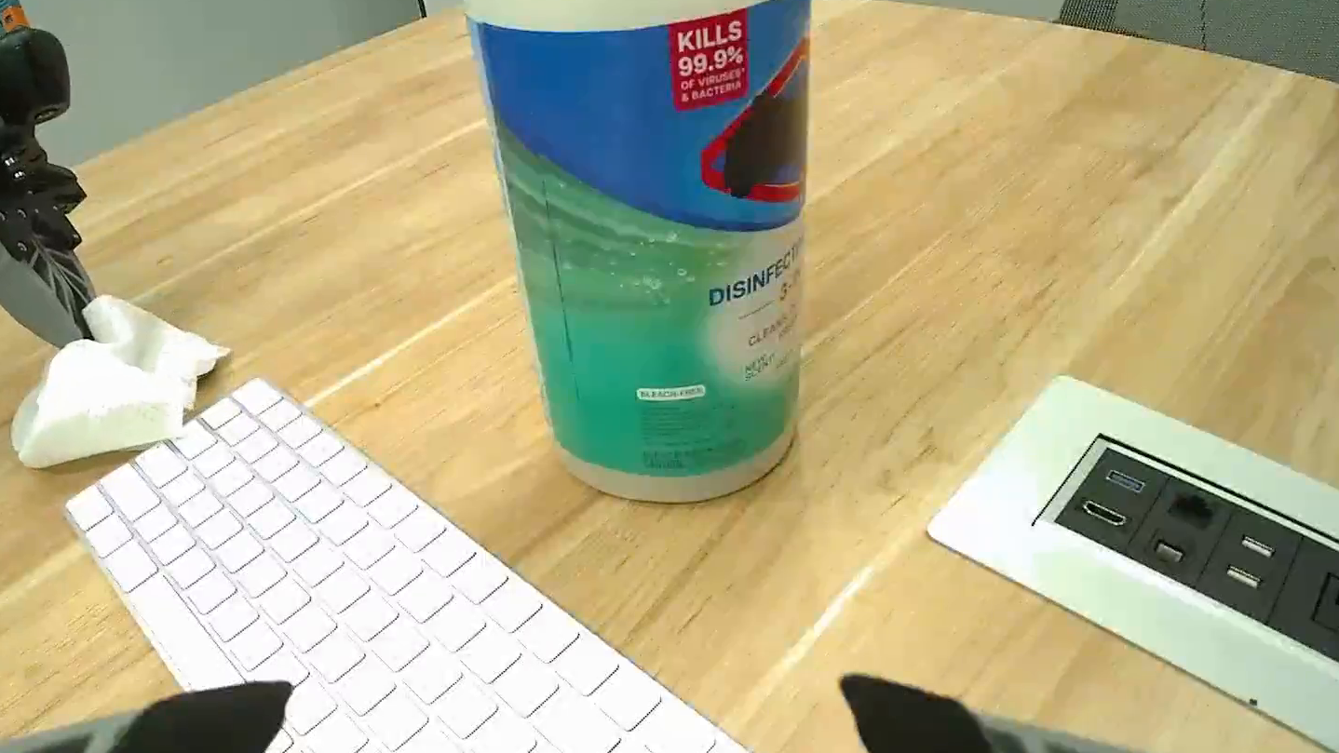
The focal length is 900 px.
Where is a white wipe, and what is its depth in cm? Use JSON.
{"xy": [115, 391], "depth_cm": 42.1}
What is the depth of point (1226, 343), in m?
0.386
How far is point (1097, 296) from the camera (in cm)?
42.5
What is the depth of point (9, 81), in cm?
39.6
